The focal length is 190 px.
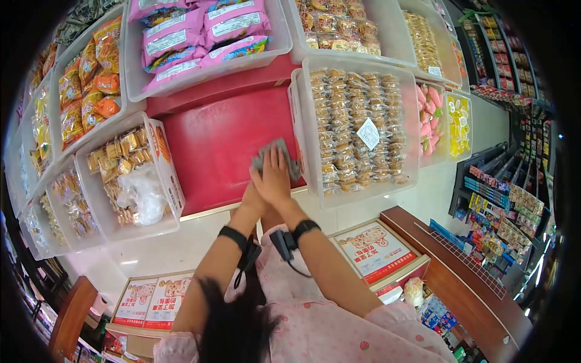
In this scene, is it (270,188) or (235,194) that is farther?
(235,194)

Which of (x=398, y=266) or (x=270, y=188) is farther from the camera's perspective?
(x=398, y=266)

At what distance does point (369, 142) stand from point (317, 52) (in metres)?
0.22

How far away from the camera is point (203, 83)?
0.33m

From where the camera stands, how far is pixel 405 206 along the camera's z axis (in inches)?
60.04

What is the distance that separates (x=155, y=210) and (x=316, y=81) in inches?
17.70

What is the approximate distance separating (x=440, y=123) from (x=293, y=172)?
57.8cm

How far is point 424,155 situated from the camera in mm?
512

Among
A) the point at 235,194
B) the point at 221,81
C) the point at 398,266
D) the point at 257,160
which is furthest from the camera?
the point at 398,266

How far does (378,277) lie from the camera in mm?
974

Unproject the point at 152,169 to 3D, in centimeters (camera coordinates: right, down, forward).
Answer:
(-31.4, -5.7, 36.4)

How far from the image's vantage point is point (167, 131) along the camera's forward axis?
44.5 cm

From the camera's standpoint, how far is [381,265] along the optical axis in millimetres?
1084

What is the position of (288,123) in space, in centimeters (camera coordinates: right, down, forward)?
(1.5, -19.8, 50.1)

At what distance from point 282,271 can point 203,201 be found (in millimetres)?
298

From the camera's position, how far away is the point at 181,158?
47.0 centimetres

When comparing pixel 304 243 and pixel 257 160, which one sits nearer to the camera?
pixel 304 243

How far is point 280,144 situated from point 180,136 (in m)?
0.29

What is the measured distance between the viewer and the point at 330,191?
15.57 inches

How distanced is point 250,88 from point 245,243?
39.4 centimetres

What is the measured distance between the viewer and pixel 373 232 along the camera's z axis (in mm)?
1401

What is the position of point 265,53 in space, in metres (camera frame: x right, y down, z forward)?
(-0.028, -0.220, 0.232)

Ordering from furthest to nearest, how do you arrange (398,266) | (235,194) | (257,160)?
(398,266) > (235,194) > (257,160)
